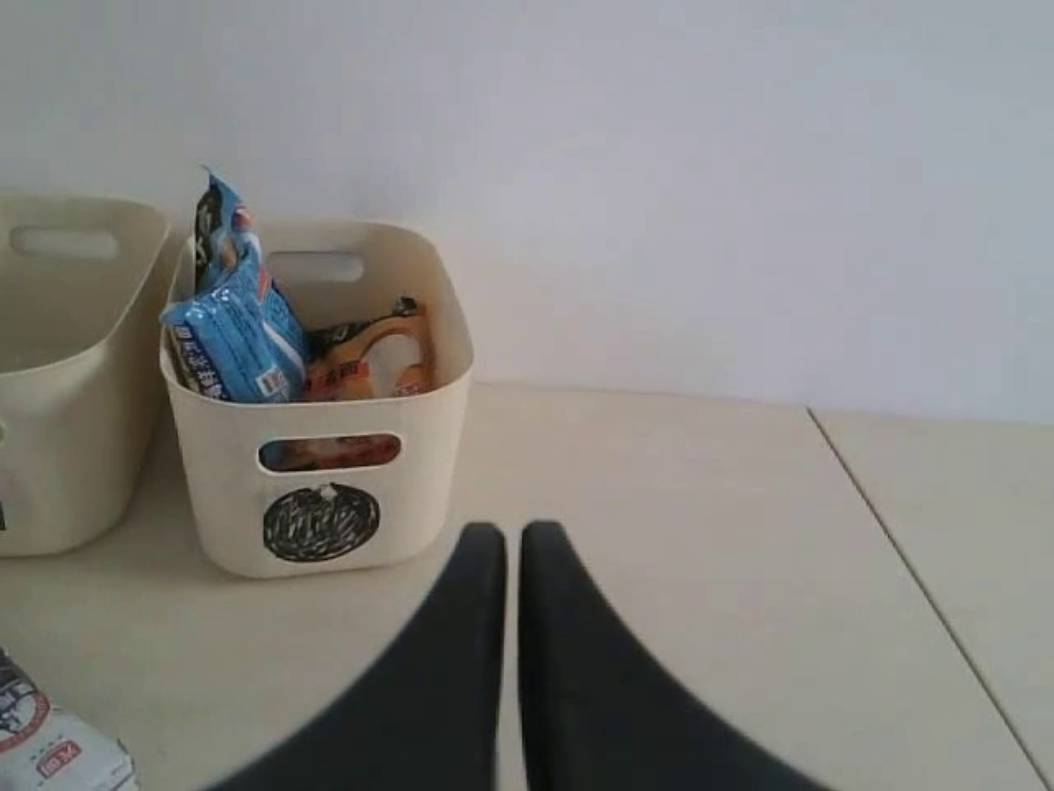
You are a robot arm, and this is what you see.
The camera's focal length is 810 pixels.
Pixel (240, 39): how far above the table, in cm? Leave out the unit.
26.9
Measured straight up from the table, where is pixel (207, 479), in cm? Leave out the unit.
8.4
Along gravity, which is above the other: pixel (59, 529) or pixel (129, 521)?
pixel (59, 529)
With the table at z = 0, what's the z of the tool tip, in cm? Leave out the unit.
31.1
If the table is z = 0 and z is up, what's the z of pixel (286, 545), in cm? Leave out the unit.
3.5
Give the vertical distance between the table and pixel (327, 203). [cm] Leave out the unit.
15.5
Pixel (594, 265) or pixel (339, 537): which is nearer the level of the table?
pixel (339, 537)
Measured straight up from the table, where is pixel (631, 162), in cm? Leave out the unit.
21.3
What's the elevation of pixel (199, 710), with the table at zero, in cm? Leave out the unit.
0.0
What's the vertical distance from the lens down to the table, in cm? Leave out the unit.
40.2
